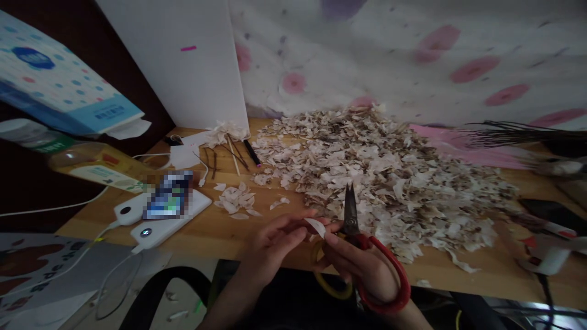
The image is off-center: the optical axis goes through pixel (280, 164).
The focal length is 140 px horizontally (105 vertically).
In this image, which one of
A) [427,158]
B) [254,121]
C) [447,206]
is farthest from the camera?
[254,121]

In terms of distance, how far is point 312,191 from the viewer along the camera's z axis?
340 mm

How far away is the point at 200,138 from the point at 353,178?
50.9cm

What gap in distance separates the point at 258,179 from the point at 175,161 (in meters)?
0.272

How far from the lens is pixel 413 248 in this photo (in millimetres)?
271

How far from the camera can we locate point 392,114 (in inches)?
20.50

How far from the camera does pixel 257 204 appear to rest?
34.7 centimetres

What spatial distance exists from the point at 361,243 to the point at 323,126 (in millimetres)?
456

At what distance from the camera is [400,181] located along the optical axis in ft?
1.028

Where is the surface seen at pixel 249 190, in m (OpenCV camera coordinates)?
(-0.078, 0.085, 0.363)

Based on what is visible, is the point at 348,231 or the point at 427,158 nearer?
the point at 348,231

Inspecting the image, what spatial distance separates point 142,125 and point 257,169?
1.045 feet

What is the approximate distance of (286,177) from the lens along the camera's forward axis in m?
0.391

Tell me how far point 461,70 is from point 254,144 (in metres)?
0.608

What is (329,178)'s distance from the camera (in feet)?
1.150

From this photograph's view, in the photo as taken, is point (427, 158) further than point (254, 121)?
No

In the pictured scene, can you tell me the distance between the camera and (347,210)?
0.658 ft

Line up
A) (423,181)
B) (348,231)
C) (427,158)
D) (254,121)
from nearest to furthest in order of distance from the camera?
(348,231) → (423,181) → (427,158) → (254,121)

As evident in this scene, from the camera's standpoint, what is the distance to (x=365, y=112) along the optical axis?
1.634 feet

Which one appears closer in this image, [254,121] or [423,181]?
[423,181]

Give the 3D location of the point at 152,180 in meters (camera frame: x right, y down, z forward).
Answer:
(-0.308, 0.049, 0.350)

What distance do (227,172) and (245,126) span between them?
0.658ft

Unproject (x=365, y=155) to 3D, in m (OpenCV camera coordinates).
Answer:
(0.236, -0.037, 0.400)
